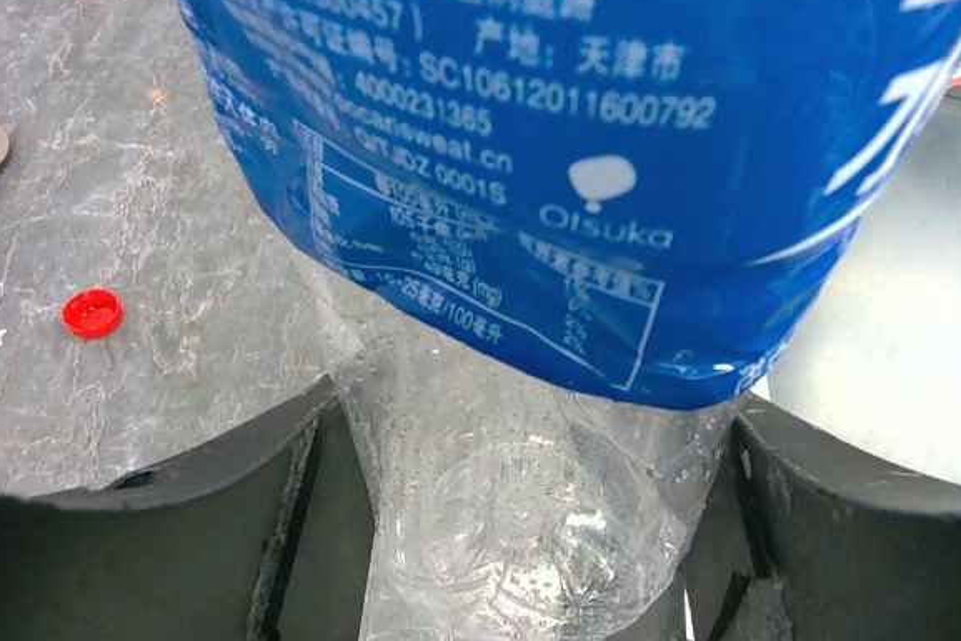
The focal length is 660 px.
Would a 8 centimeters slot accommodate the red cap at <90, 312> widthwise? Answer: yes
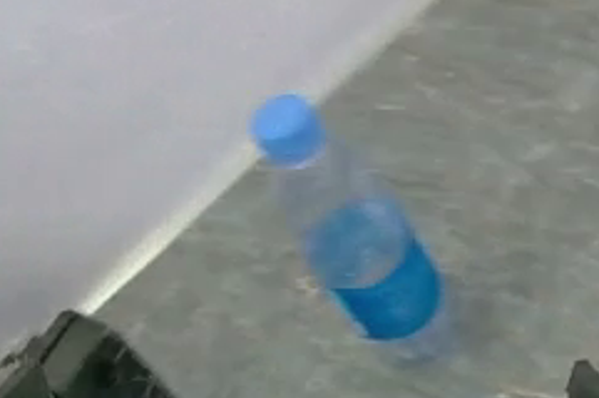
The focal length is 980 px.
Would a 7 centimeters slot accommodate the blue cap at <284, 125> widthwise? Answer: yes
